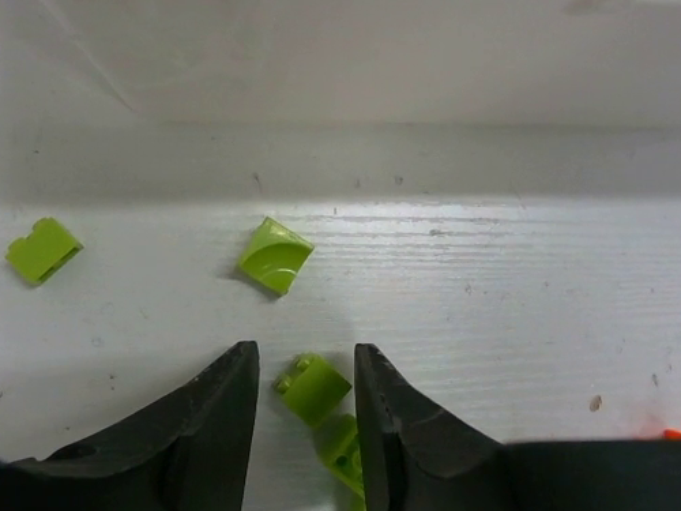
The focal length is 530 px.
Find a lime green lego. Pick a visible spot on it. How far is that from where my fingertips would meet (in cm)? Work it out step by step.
Where the fingertips would meet: pixel (313, 354), depth ≈ 14.9 cm
Lime green lego: pixel (36, 255), depth ≈ 13.7 cm
Ahead = object depth - fingertip depth = 13.7 - 14.9 = -1.2 cm
Right of the fingertips ≈ -7.1 cm
Down from the fingertips ≈ -2.7 cm
Total distance = √(ahead² + right² + down²) = √((-1.2)² + (-7.1)² + (-2.7)²) = 7.7 cm
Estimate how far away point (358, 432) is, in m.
0.143
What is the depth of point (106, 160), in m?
0.148
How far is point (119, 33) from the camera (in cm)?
9.5
